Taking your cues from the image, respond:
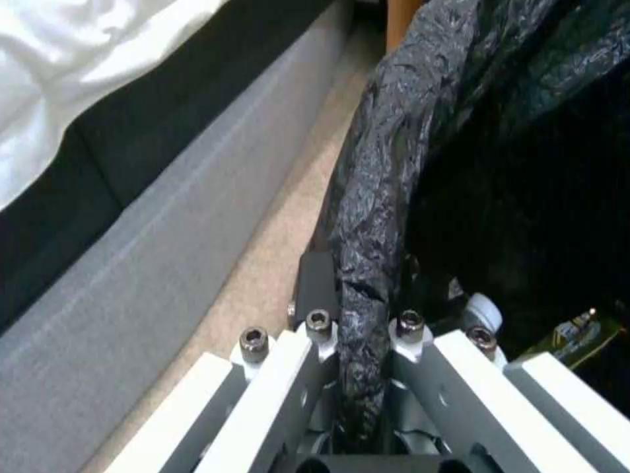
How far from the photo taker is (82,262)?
0.36 meters

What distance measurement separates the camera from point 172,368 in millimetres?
490

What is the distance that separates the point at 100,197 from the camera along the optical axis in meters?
0.37

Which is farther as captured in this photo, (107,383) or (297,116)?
(297,116)

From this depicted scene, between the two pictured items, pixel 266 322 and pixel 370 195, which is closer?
pixel 370 195

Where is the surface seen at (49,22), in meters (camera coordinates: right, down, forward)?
(-0.206, -0.124, 0.251)

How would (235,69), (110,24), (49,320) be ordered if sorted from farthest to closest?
1. (235,69)
2. (49,320)
3. (110,24)

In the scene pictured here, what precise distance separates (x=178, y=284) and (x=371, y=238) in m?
0.43

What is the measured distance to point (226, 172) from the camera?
1.685 feet

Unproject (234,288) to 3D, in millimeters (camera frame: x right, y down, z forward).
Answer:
(-140, 68, 563)

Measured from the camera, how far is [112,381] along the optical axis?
0.42 meters

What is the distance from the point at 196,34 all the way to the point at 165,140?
0.11 meters

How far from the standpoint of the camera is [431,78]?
121 mm

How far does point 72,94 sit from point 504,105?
0.34 metres

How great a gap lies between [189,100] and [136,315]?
8.94 inches

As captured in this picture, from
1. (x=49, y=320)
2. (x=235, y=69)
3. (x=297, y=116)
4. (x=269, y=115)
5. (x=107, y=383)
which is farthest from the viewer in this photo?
(x=297, y=116)

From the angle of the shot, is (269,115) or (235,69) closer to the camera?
(235,69)

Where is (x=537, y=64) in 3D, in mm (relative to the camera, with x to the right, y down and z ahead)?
(104, -60, 149)

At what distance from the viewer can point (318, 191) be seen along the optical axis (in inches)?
26.63

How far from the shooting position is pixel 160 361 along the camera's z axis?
1.562ft

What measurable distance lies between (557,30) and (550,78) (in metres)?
0.01

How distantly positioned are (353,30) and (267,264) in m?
0.78

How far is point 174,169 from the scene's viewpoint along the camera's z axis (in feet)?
1.47
